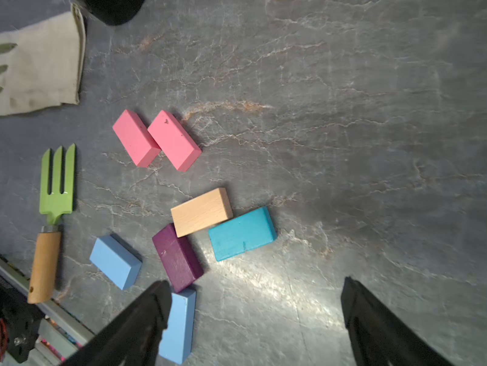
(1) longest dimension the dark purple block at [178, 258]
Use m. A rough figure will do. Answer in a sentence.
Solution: The longest visible dimension of the dark purple block at [178, 258] is 0.06 m.
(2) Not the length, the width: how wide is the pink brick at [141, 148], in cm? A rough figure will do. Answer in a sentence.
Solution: A gripper closing on the pink brick at [141, 148] needs an opening of about 3 cm.
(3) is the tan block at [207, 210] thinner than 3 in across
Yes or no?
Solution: yes
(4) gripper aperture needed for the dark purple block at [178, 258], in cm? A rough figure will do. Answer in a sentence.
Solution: The width of the dark purple block at [178, 258] is 3 cm.
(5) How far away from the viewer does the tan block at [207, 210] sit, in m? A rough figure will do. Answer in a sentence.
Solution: The estimated depth of the tan block at [207, 210] from the camera is 0.20 m.
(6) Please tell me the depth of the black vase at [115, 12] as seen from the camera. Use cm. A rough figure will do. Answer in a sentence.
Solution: Along the camera's viewing axis, the black vase at [115, 12] is 24 cm out.
